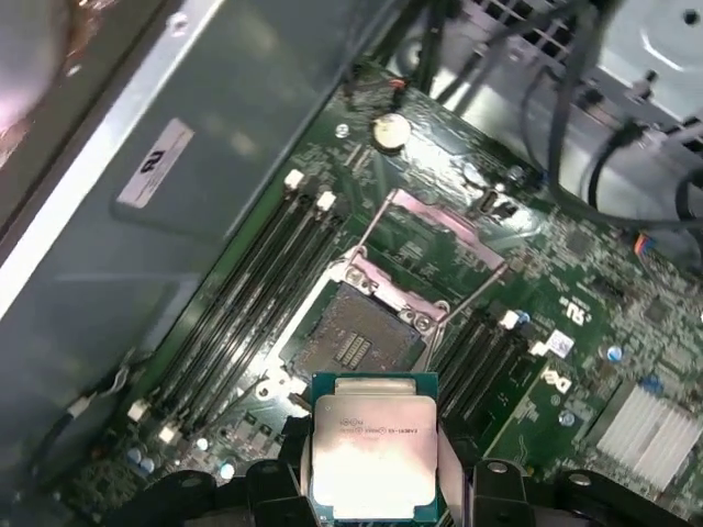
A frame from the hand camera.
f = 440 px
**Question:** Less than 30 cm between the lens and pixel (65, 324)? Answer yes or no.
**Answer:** Yes

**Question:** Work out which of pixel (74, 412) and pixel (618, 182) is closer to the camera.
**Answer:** pixel (74, 412)

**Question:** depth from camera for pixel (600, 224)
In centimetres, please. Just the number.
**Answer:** 24.7

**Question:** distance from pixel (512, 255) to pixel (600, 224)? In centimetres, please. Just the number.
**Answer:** 5.4

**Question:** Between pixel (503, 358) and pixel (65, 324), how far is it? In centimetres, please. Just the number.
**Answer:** 20.7

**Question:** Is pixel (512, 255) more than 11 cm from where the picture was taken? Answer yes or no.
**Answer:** Yes

